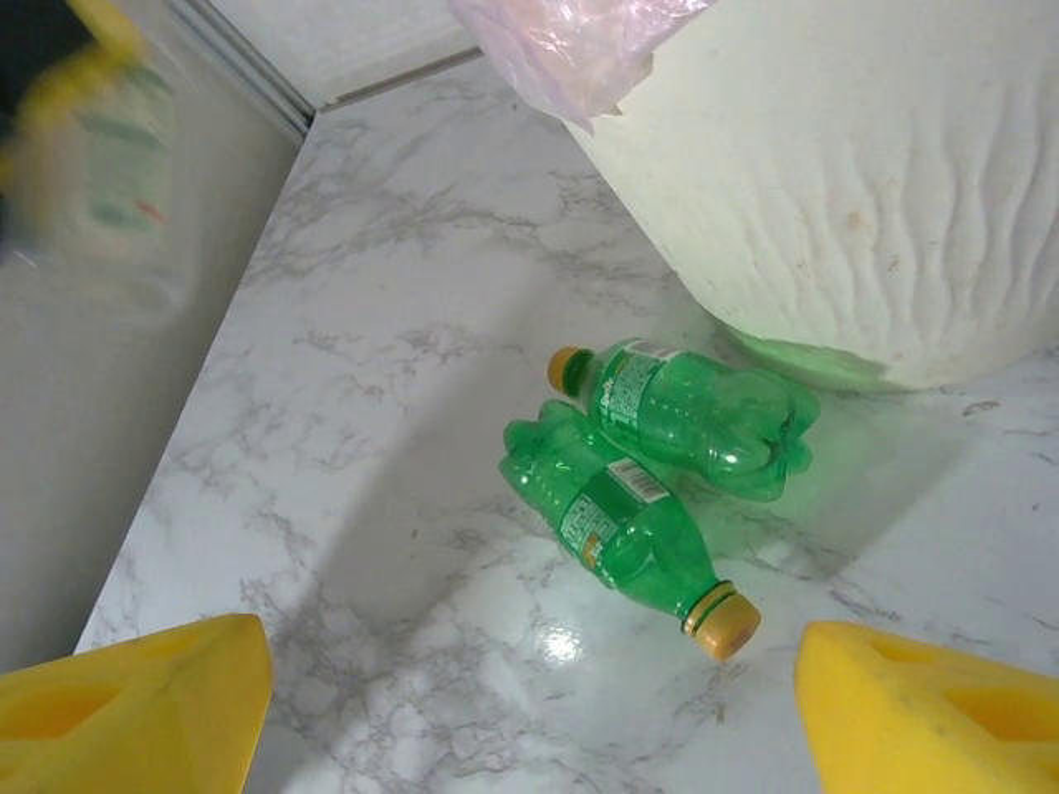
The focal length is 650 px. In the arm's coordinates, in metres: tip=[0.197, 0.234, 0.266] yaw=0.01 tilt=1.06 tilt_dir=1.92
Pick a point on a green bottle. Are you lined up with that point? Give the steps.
Green bottle: pixel (613, 513)
Where the gripper would land, going straight down: (832, 743)
Gap right in the picture ≈ -0.068 m
Gap up in the picture ≈ 0.097 m
Picture right, in the arm's axes = (cos(yaw), sin(yaw)) = (cos(0.01), sin(0.01)) = (1.000, 0.010)
Picture up, in the arm's axes = (-sin(yaw), cos(yaw)) = (-0.010, 1.000)
Move = gap right · picture right + gap up · picture up = -0.068 · (1.000, 0.010) + 0.097 · (-0.010, 1.000) = (-0.069, 0.096) m
Target = tip + move = (0.197, 0.234) + (-0.069, 0.096) = (0.128, 0.330) m
Distance to move = √((-0.069)² + 0.096²) = 0.118 m
Lined up (within 0.02 m)? 0.118 ≥ 0.02, so no
